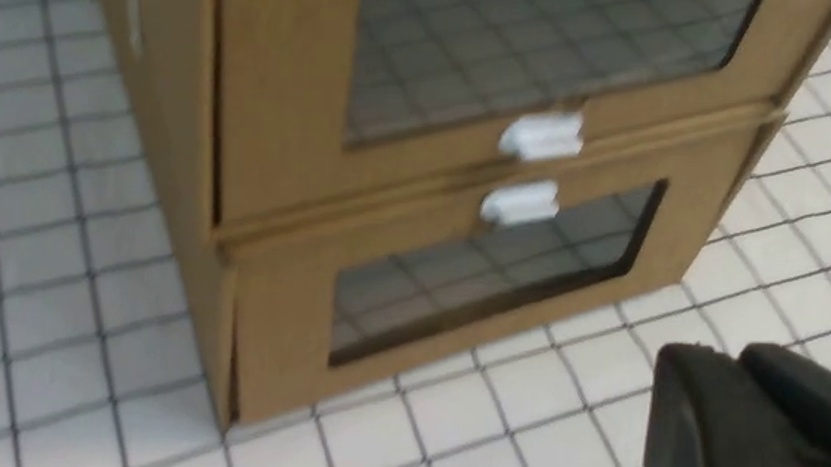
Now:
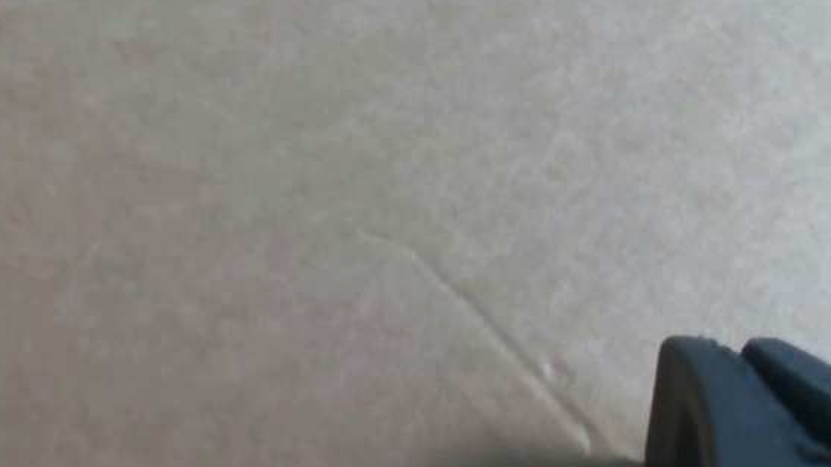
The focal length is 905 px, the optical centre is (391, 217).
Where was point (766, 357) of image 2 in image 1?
on the gripper
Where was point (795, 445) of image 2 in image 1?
on the gripper
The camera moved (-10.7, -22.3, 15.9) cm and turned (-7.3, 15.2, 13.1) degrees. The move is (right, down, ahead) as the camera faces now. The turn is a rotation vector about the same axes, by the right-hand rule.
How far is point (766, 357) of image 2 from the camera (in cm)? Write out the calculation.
Same point in image 1: it moves with the camera, so can't triangulate
Depth by eye ≈ 11.0 cm
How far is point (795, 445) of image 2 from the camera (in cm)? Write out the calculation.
Same point in image 1: it moves with the camera, so can't triangulate
Depth by eye ≈ 8.9 cm
